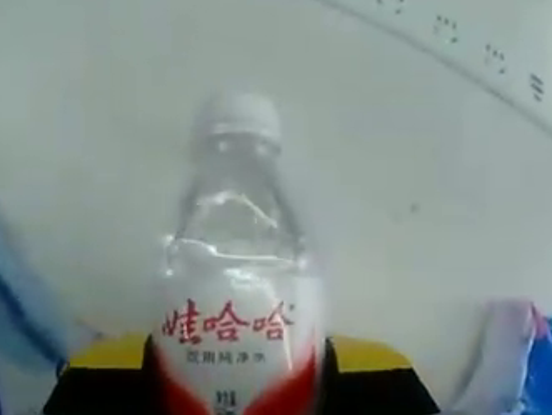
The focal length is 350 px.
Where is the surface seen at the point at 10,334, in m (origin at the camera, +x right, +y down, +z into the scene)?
(-0.112, 0.058, 0.114)

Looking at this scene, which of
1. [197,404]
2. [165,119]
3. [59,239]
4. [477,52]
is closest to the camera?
[197,404]

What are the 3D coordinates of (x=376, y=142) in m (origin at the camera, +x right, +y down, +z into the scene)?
(0.049, -0.031, 0.167)

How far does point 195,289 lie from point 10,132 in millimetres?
145

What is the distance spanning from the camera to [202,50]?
0.557ft

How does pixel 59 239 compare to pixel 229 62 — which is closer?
pixel 59 239

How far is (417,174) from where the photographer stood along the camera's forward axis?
16.5cm

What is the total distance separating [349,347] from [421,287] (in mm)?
73

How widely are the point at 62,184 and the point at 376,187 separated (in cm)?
14.6

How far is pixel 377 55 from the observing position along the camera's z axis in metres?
0.183

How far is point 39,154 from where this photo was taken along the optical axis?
14.4 centimetres

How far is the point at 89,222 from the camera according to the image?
14.0cm

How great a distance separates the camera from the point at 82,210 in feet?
0.461

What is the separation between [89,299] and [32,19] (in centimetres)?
18.4

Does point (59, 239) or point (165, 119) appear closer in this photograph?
point (59, 239)

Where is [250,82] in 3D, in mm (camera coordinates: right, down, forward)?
(-12, -62, 167)

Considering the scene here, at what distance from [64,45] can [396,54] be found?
0.194 metres

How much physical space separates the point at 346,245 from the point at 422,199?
0.153 feet

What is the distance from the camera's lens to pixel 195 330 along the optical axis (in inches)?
3.16

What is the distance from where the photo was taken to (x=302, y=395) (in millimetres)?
81

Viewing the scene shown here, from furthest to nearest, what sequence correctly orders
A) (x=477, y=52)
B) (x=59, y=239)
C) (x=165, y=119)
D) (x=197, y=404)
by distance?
(x=477, y=52) > (x=165, y=119) > (x=59, y=239) > (x=197, y=404)

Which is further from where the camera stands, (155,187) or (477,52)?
(477,52)

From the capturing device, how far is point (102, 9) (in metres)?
0.172
